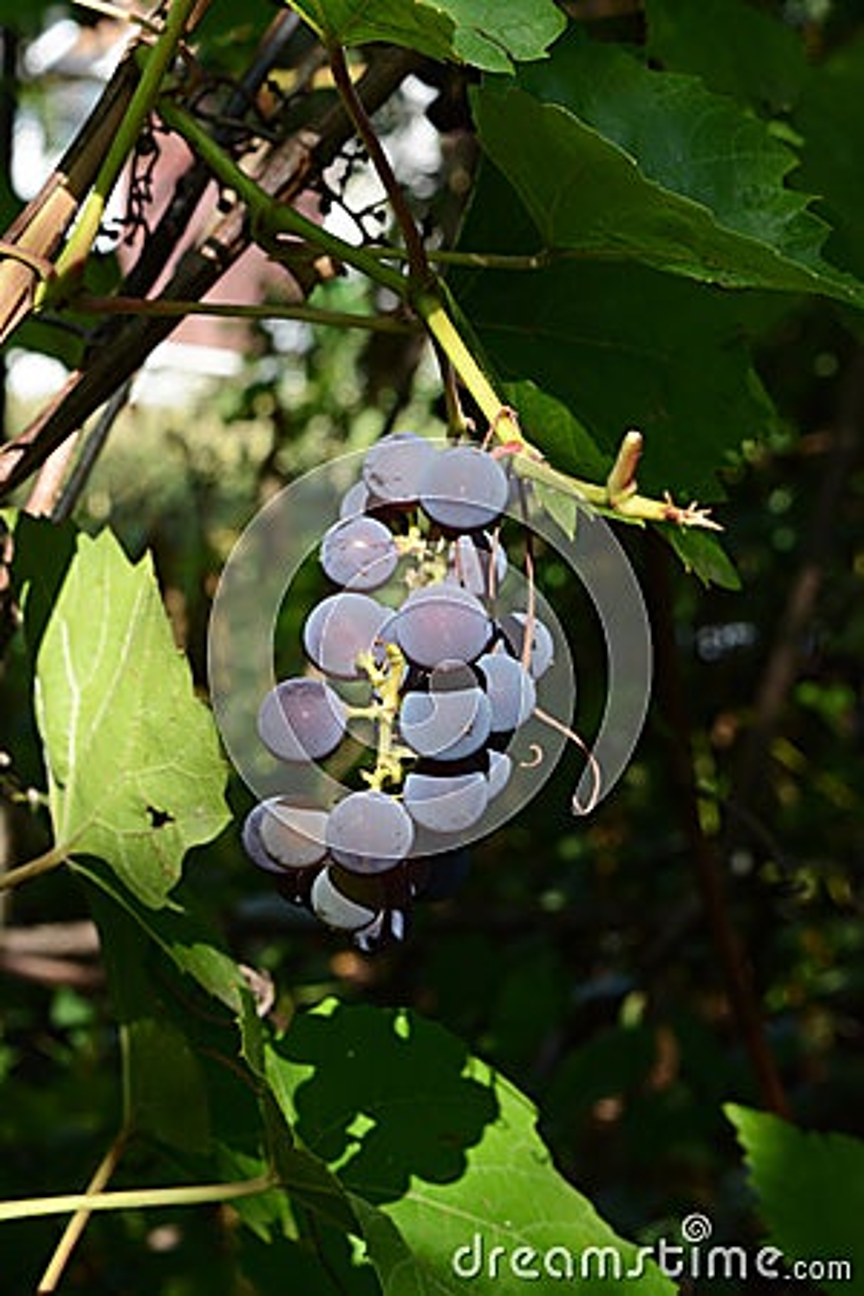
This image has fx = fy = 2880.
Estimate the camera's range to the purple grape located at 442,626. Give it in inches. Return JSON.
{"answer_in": 19.2}

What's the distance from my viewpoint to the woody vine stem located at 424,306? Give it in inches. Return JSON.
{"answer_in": 20.5}

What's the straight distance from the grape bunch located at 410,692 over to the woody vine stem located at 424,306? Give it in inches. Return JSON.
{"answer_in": 2.8}

